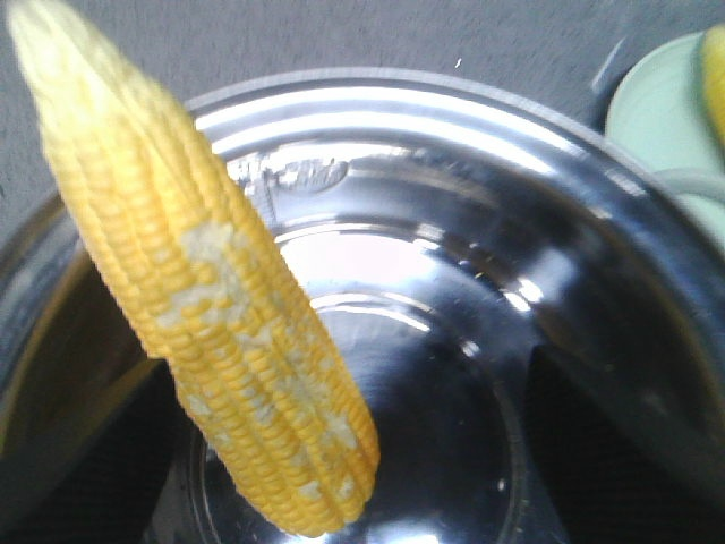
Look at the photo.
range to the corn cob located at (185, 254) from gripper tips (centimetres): 4.6
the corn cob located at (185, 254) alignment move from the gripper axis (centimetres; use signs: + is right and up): -3.6, 2.6
